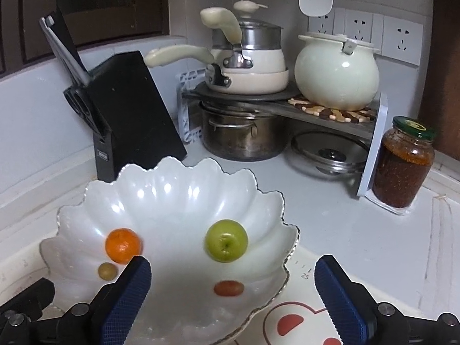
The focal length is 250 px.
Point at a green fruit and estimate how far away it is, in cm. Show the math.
Position in the image: (225, 241)
Edge pixels: (226, 219), (226, 262)
Span in the image = 262 - 219 = 43 px
True span: about 4.9 cm
Distance from the camera = focal length * true span / span in the image = 250 * 4.9 / 43 = 28.5 cm
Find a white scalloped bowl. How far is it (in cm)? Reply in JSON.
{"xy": [171, 203], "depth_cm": 35.4}
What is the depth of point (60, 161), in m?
0.40
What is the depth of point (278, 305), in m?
0.25
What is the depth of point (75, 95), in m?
0.30
